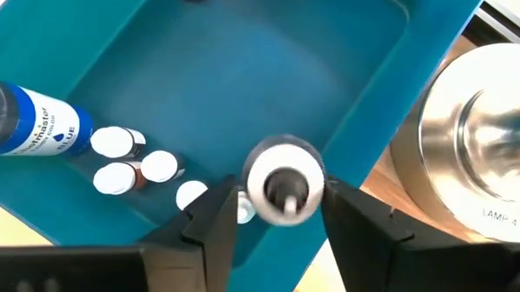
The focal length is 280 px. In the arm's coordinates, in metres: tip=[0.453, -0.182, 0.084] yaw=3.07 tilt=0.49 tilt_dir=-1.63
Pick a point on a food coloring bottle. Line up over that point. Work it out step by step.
Food coloring bottle: pixel (283, 185)
Spot straight below the gripper: (281, 184)
Offset right in the image ≈ -0.001 m
Offset up in the image ≈ 0.000 m
Image right, in the arm's axes = (cos(yaw), sin(yaw)) = (cos(3.07), sin(3.07)) = (-0.997, 0.072)
Image up, in the arm's axes = (-sin(yaw), cos(yaw)) = (-0.072, -0.997)
Move = offset right * image right + offset up * image up = -0.001 * (-0.997, 0.072) + 0.000 * (-0.072, -0.997) = (0.001, 0.000) m
Target = tip + move = (0.453, -0.182) + (0.001, 0.000) = (0.454, -0.182) m
Length of the move = sqrt(0.001^2 + 0.000^2) = 0.001 m
Lined up already (within 0.02 m)? 0.001 < 0.02, so yes
